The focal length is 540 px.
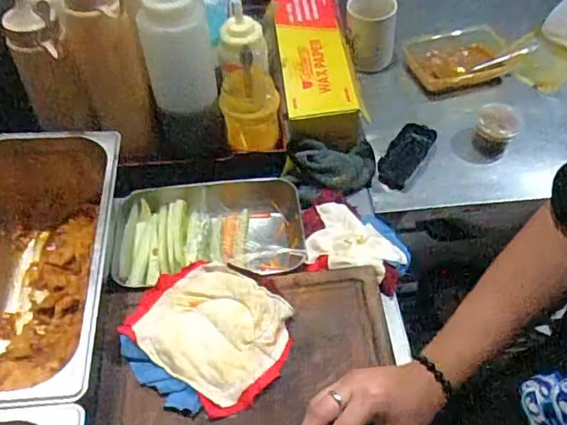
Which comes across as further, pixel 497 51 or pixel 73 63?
pixel 497 51

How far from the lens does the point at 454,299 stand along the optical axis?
0.766 meters

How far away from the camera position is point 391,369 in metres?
0.474

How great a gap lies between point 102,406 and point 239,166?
0.356 meters

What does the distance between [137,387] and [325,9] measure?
0.712 m

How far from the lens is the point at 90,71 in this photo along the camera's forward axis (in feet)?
2.124

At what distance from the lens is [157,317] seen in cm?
57.8

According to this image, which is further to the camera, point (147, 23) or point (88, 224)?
point (88, 224)

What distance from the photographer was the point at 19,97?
0.667 metres

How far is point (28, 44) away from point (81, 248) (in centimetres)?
24.0

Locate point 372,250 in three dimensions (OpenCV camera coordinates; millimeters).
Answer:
(110, 47, 657)

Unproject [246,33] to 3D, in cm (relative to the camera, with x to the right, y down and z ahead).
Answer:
(-4.7, -22.8, 69.9)

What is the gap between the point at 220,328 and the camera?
0.571 meters

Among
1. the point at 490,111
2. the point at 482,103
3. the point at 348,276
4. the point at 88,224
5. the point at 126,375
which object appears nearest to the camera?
the point at 126,375

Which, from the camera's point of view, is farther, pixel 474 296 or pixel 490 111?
pixel 490 111

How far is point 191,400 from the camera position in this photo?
0.528 meters

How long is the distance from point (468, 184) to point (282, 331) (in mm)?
358

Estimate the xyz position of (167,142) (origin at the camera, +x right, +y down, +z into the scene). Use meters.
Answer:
(-0.152, -0.092, 0.719)

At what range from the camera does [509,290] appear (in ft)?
1.502

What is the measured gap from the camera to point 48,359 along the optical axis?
56.5 centimetres

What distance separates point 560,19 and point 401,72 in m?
0.299

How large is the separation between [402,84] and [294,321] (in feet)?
1.559

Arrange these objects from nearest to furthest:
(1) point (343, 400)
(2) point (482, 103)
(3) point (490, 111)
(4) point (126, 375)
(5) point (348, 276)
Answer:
(1) point (343, 400), (4) point (126, 375), (5) point (348, 276), (3) point (490, 111), (2) point (482, 103)
